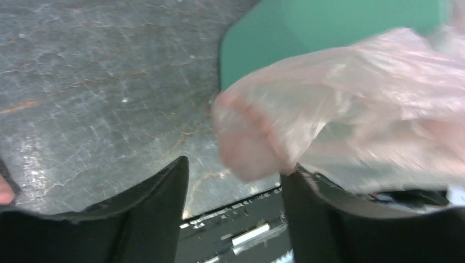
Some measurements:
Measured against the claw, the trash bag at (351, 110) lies right.
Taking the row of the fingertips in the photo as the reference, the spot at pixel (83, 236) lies below it.
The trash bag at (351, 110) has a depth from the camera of 11.9 cm.
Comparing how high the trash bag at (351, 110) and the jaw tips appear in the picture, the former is higher.
